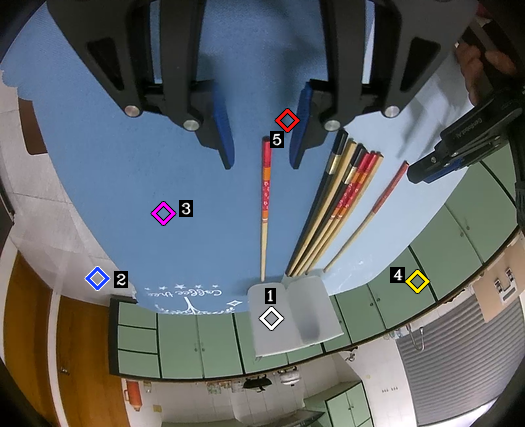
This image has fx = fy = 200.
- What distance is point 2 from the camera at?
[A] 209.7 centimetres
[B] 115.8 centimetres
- [B] 115.8 centimetres
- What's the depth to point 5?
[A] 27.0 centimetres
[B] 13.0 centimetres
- [B] 13.0 centimetres
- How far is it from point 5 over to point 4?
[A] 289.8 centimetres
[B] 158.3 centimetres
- [B] 158.3 centimetres
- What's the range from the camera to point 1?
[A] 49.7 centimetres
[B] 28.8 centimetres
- [B] 28.8 centimetres
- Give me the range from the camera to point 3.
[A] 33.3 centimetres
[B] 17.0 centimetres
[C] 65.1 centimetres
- [B] 17.0 centimetres
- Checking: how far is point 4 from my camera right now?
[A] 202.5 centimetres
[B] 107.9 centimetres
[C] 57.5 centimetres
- [B] 107.9 centimetres
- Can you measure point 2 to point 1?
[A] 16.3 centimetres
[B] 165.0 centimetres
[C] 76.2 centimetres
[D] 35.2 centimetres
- [B] 165.0 centimetres
